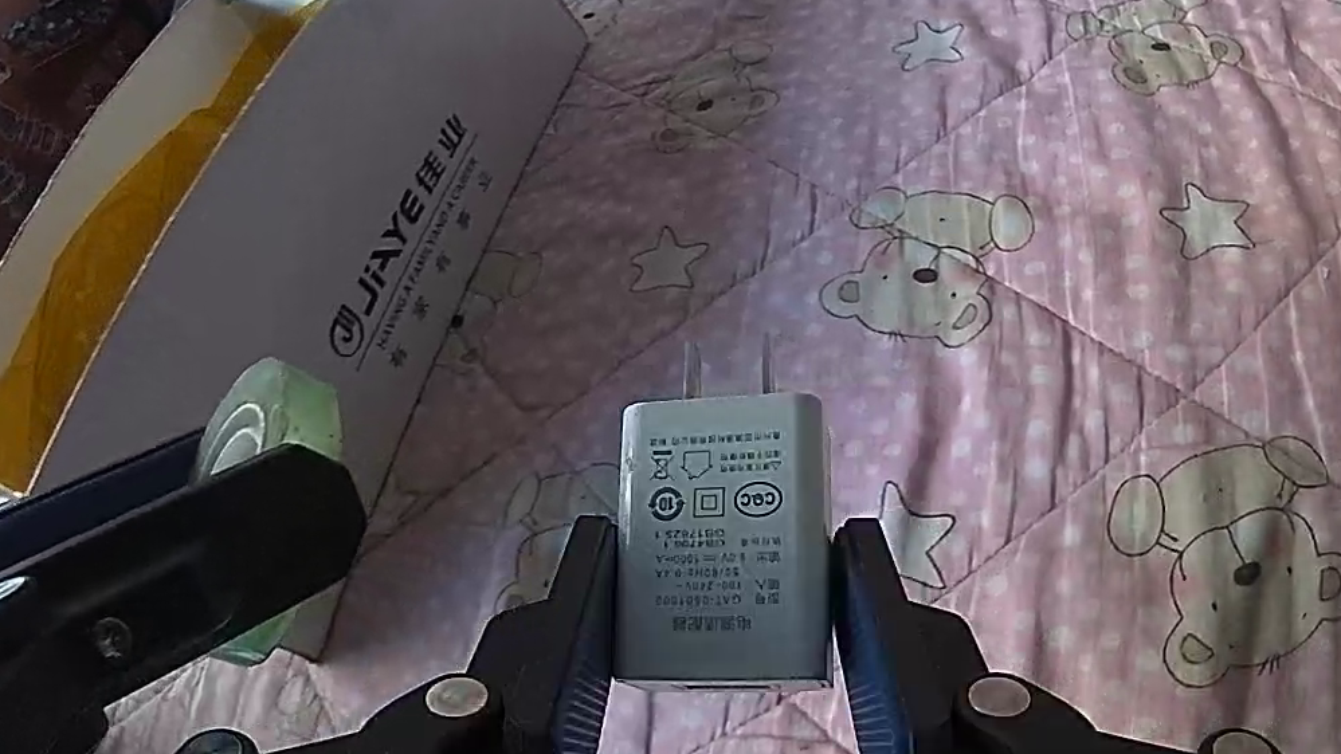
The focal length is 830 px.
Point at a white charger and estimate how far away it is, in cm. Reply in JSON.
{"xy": [721, 480], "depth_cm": 11.5}
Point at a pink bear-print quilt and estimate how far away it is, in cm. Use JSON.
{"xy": [1279, 268], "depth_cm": 19.0}
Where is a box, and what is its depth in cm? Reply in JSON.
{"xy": [236, 213], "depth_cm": 21.3}
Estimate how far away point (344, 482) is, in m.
0.097
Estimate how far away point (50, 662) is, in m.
0.058
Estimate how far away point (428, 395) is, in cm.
29.0
